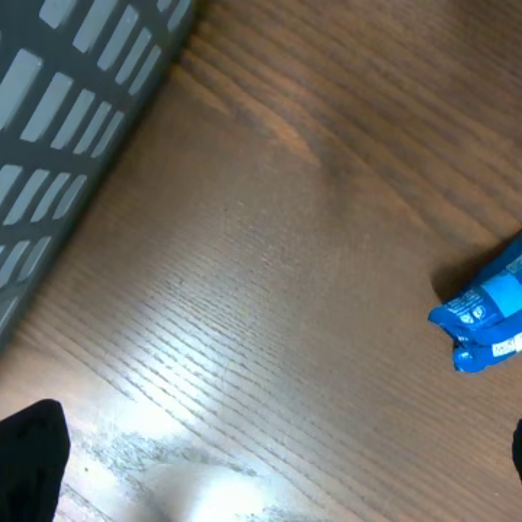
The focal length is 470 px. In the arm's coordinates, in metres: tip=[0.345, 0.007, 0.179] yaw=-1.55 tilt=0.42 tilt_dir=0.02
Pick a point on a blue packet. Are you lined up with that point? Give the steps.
Blue packet: pixel (511, 309)
Going straight down, the gripper lands at: (286, 305)
Error right in the picture ≈ 0.119 m
Error up in the picture ≈ 0.004 m
Picture right, in the arm's axes = (cos(yaw), sin(yaw)) = (cos(-1.55), sin(-1.55)) = (0.021, -1.000)
Picture up, in the arm's axes = (-sin(yaw), cos(yaw)) = (1.000, 0.021)
Move = error right * picture right + error up * picture up = 0.119 * (0.021, -1.000) + 0.004 * (1.000, 0.021) = (0.006, -0.119) m
New position = tip + move = (0.345, 0.007) + (0.006, -0.119) = (0.351, -0.112) m
Distance to move = sqrt(0.006^2 + (-0.119)^2) = 0.119 m
Lined up (within 0.02 m)? 0.119 >= 0.02, so no
